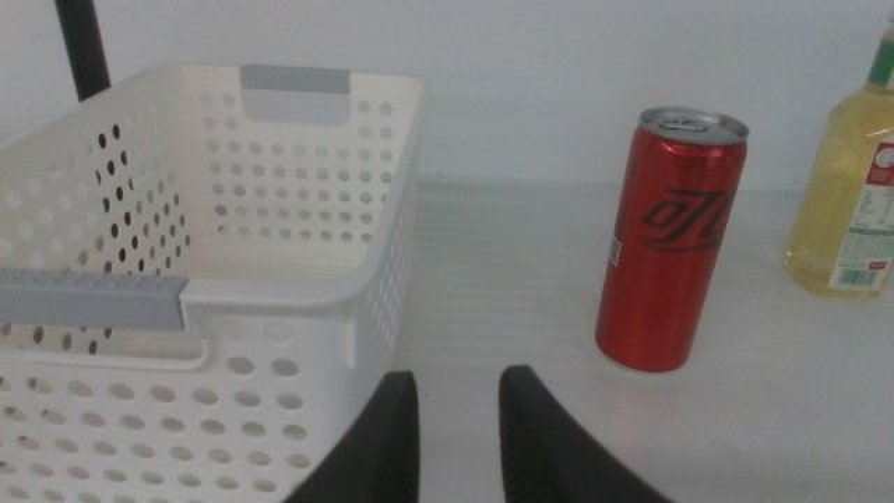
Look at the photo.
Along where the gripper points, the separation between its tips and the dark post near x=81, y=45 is 12.5 inches.
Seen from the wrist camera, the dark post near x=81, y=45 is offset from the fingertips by 9.0 inches left.
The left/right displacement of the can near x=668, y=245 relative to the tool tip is 4.3 inches right.
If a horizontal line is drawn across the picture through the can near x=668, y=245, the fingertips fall below it.
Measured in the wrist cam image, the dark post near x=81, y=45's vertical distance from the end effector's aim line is 1.7 inches up.
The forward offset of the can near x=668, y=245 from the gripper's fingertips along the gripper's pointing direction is 8.0 inches.
